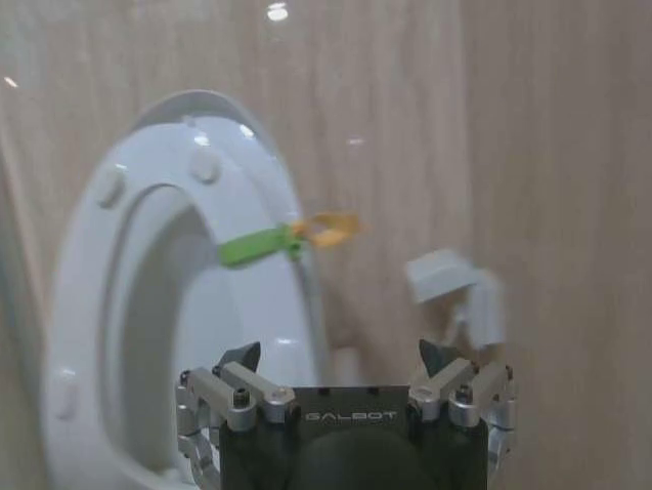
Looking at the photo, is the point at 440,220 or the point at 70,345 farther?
the point at 440,220

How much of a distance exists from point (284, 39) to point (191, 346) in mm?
498

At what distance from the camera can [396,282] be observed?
74.4 cm

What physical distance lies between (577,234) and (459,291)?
0.882ft

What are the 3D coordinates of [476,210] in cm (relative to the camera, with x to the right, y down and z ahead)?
(31.1, -5.4, 68.3)

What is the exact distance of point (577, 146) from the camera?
1.175ft

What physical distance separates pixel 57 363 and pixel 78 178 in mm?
488

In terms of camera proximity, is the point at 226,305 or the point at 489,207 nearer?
the point at 226,305

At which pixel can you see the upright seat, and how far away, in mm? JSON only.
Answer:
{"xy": [163, 308], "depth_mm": 498}

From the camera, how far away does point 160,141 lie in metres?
0.413

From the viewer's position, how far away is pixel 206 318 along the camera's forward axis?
49.7 centimetres

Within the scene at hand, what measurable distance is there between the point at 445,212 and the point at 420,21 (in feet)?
0.985

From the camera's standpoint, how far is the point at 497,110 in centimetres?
54.1

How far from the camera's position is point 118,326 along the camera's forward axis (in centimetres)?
45.0

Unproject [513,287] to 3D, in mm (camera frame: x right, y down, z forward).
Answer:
(311, 53, 546)

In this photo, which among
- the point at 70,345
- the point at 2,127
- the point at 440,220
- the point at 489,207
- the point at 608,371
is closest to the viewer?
the point at 608,371

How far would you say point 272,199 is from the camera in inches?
16.04

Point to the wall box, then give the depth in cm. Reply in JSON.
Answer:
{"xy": [453, 287], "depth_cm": 60.1}

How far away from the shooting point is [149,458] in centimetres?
49.3
